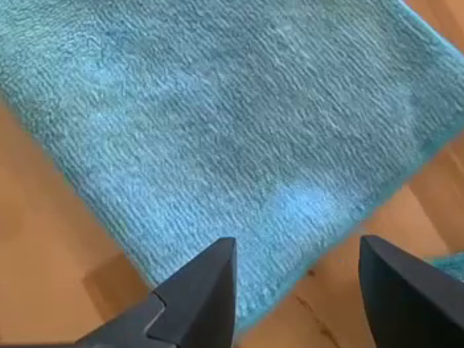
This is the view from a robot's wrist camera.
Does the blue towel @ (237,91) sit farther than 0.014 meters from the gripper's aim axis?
yes
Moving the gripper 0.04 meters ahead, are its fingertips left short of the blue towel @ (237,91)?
yes
